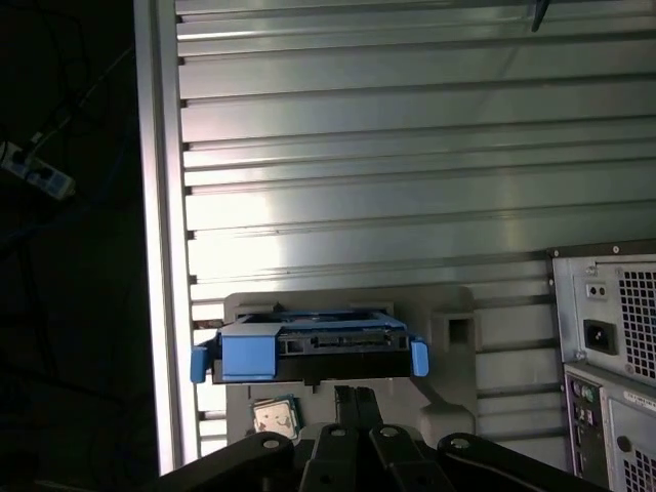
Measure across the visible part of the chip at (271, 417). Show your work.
Actual size ~ 3.9 cm
Opposite edges: (253, 419), (300, 416)
Size in pixels = sqrt((300 - 253)**2 + (419 - 416)**2) = 47 px
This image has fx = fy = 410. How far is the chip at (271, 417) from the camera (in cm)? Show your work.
Distance = focal length * actual size / size in pixels = 410 * 3.9 / 47 = 34.0 cm
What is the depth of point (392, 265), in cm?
36.1
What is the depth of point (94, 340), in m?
1.12
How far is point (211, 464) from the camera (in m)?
0.09
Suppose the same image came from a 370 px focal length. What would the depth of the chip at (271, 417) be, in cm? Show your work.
Distance = focal length * actual size / size in pixels = 370 * 3.9 / 47 = 30.7 cm
